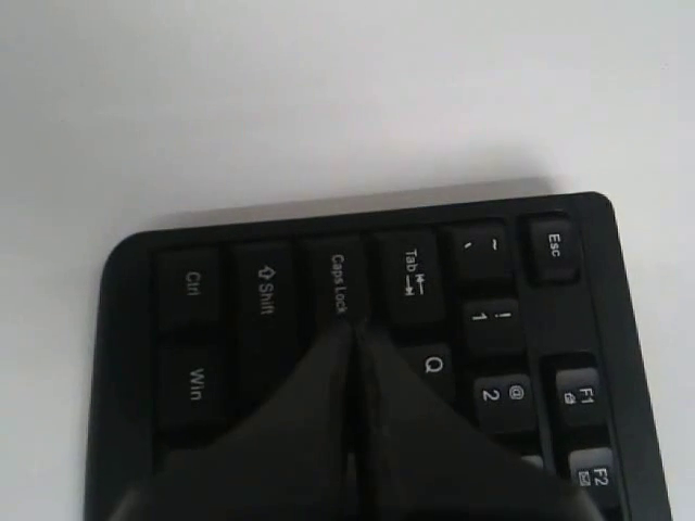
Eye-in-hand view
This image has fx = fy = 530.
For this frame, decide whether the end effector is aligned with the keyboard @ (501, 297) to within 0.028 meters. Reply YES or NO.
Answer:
NO.
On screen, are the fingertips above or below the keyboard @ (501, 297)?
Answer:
Below.
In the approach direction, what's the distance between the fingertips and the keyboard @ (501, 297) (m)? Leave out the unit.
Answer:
0.023
